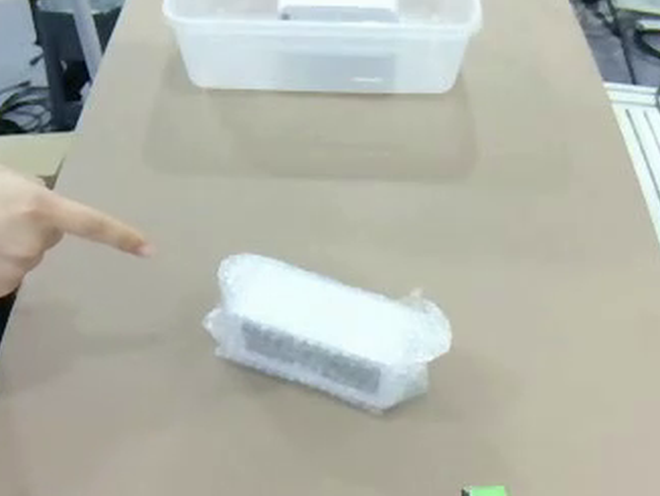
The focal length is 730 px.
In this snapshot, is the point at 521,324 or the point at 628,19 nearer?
the point at 521,324

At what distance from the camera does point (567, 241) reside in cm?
67.2

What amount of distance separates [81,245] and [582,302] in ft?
1.49

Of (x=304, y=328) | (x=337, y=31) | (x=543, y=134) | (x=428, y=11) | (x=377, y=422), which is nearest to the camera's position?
(x=304, y=328)

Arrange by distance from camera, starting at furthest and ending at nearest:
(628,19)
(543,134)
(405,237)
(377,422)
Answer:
1. (628,19)
2. (543,134)
3. (405,237)
4. (377,422)

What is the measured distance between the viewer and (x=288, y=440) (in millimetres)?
535

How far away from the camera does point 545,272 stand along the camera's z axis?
64.7 centimetres

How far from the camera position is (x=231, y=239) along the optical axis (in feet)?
2.17

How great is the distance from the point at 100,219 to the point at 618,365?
42.9 cm

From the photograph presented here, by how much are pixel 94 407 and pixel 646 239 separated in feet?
1.74

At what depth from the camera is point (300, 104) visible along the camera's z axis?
30.86 inches

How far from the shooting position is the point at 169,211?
2.232 feet

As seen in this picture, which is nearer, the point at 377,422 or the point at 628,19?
the point at 377,422

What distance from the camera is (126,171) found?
0.72m

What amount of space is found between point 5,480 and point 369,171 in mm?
440

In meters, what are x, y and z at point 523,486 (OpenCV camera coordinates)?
(0.147, 0.174, 0.516)

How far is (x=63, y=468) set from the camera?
20.12 inches

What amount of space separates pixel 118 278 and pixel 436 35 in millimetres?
388

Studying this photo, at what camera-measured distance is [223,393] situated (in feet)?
1.84

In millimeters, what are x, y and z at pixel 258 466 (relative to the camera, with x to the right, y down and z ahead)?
(-51, 160, 521)

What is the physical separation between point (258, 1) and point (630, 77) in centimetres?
188.3

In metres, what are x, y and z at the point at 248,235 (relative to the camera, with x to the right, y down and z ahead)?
(-0.074, -0.011, 0.663)

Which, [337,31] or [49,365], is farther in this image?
[337,31]
